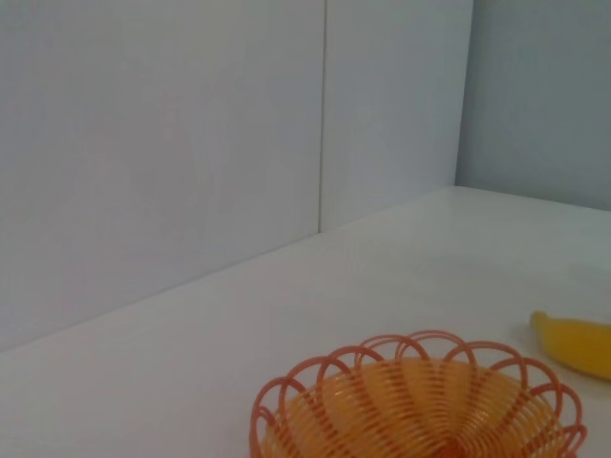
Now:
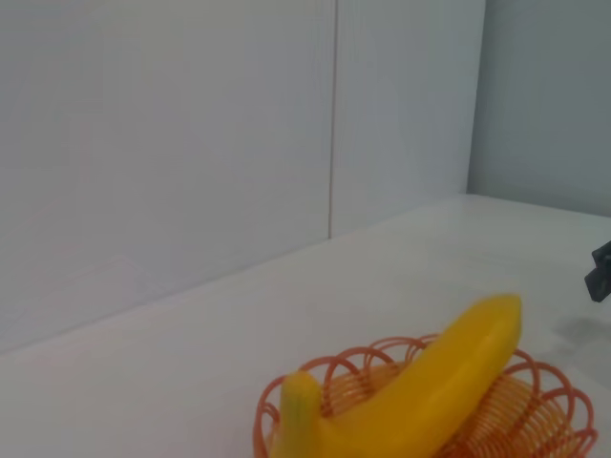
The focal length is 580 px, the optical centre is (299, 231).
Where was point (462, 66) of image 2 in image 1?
[449, 59]
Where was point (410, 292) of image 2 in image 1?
[399, 287]
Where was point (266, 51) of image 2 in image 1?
[254, 46]
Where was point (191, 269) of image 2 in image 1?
[180, 266]
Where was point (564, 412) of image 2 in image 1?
[552, 408]
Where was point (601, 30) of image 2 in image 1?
[588, 22]
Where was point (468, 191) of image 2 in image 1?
[456, 183]
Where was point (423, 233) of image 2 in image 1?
[411, 227]
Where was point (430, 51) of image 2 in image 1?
[417, 44]
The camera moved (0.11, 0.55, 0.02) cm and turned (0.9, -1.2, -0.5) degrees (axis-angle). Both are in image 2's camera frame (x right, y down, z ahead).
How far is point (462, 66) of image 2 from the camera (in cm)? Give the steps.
Same point in image 1: (449, 59)
Lens distortion: small
Without the rotation = (449, 59) rotated by (-0.9, 1.2, 0.5) degrees = (463, 69)
Disparity in y = 69 − 66 = 3 px, too small to triangulate
Depth ≈ 84.5 cm
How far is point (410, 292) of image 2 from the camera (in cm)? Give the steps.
Same point in image 1: (399, 287)
Lens distortion: small
Without the rotation = (399, 287) rotated by (-0.9, 1.2, 0.5) degrees = (411, 297)
Disparity in y = 297 − 292 = 5 px, too small to triangulate
Depth ≈ 54.2 cm
